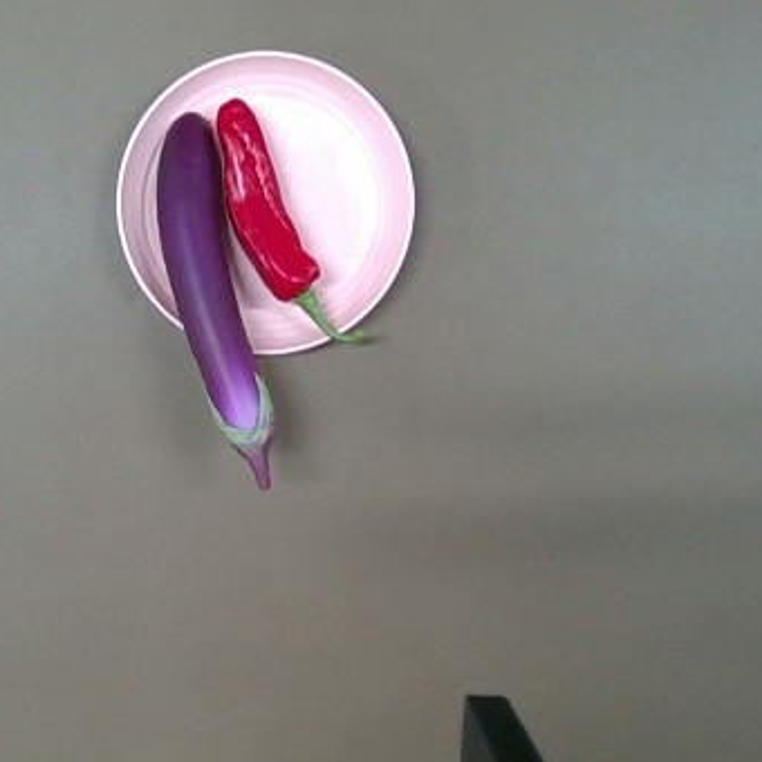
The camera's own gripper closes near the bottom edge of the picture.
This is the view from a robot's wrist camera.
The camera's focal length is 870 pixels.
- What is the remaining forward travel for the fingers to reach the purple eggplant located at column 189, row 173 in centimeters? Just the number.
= 40.3
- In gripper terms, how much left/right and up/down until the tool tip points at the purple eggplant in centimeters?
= left: 3.7, up: 18.2
